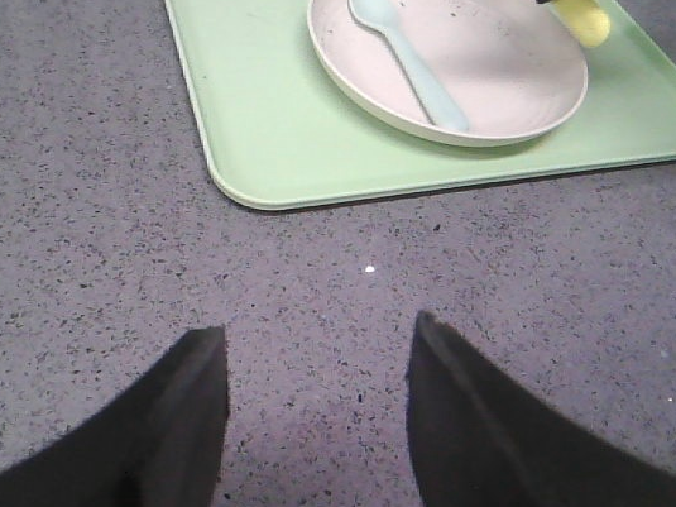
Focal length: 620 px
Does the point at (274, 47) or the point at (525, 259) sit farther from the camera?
the point at (274, 47)
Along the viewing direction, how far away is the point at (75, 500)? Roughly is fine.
7 centimetres
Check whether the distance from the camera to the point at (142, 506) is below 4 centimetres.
nope
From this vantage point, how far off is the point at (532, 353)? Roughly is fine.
33 centimetres
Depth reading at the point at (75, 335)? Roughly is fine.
28 centimetres
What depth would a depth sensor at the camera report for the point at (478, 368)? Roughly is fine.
10 centimetres
